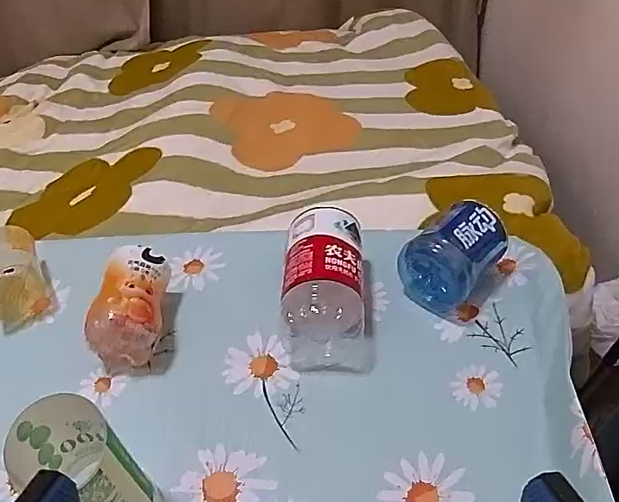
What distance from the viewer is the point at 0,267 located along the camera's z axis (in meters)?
0.410

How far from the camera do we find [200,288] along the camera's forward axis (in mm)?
461

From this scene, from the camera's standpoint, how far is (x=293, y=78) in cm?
118.9

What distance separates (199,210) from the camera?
2.667 feet

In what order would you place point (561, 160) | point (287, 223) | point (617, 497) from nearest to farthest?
point (617, 497), point (287, 223), point (561, 160)

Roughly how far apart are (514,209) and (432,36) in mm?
818

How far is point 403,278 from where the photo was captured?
0.435 meters

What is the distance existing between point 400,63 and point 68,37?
3.297ft

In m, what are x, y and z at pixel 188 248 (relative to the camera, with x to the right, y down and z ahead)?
(-0.116, -0.003, 0.501)

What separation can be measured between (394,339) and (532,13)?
1.079 meters

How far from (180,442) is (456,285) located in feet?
0.793

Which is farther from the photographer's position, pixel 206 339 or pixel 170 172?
pixel 170 172

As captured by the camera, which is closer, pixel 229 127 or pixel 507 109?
pixel 229 127

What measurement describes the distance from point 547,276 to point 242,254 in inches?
10.99

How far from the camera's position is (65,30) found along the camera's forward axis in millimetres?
1428

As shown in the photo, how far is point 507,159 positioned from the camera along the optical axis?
87.2 centimetres

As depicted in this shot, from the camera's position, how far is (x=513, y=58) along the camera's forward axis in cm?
126.6

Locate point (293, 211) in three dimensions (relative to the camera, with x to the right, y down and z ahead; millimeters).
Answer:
(-21, -53, 710)

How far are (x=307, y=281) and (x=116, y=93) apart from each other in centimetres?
106.0

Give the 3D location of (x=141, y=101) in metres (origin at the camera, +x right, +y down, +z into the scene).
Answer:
(-0.382, -0.354, 1.149)

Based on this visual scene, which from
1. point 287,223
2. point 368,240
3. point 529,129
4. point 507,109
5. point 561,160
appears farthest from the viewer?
point 507,109

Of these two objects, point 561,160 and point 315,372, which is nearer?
point 315,372

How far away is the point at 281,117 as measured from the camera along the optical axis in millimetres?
1051
